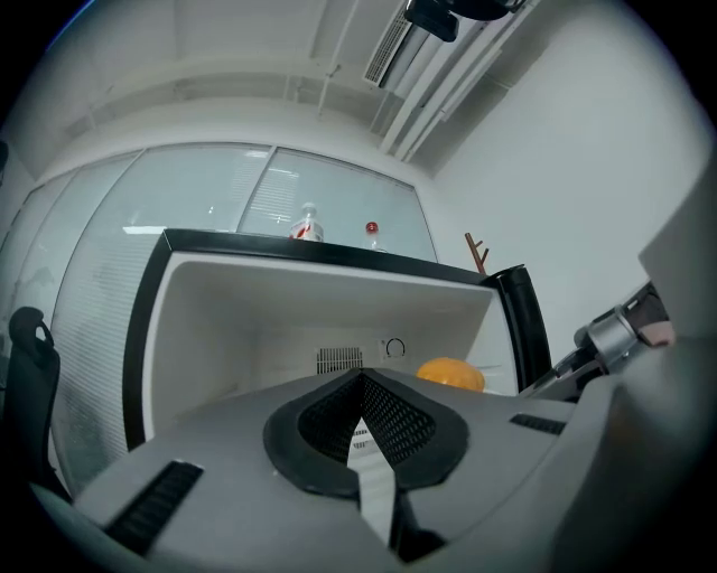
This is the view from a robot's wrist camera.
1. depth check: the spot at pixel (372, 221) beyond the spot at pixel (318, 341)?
yes
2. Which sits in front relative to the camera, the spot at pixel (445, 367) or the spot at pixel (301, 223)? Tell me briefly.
Looks like the spot at pixel (445, 367).
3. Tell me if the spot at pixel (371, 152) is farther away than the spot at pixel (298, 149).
yes
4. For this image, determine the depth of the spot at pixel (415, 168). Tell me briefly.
Somewhere near 1356 millimetres.
